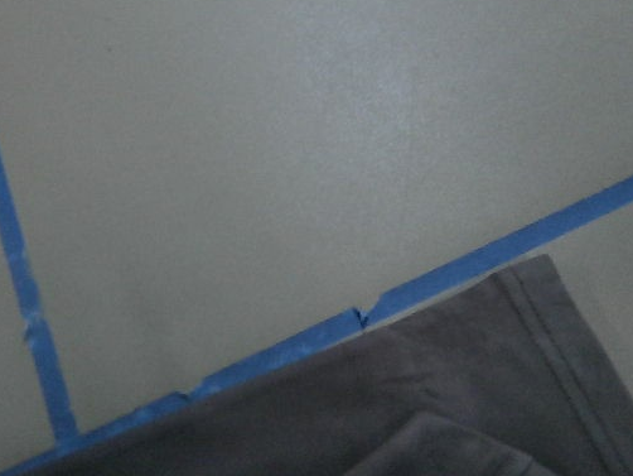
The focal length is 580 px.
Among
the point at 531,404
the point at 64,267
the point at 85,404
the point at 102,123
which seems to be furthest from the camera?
the point at 102,123

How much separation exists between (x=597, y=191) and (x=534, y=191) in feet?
0.09

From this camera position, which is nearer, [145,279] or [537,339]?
[537,339]

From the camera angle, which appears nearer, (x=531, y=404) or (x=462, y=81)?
(x=531, y=404)

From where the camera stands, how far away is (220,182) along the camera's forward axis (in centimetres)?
27.0

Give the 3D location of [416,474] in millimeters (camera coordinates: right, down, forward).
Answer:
(37, 86, 214)

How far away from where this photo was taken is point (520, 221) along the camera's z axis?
24.6cm

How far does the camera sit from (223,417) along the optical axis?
23.0 centimetres

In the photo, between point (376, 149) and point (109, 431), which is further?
point (376, 149)

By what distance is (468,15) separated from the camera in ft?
0.95

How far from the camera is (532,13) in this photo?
28.5 cm

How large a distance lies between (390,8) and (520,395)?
0.645 ft

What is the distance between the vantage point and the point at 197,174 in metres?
0.27

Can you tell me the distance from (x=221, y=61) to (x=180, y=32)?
3.1 cm

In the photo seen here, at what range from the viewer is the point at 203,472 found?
0.22m

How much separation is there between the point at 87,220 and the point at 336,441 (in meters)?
0.15

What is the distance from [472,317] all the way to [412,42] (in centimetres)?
14.0

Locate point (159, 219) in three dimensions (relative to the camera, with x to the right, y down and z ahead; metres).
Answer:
(-0.072, -0.009, 0.267)

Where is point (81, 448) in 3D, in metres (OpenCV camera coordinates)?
(-0.093, 0.083, 0.231)

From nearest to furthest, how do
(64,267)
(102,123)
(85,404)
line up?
1. (85,404)
2. (64,267)
3. (102,123)

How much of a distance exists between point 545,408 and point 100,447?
17.1cm

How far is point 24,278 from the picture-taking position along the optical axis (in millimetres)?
264

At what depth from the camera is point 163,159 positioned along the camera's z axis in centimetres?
27.9
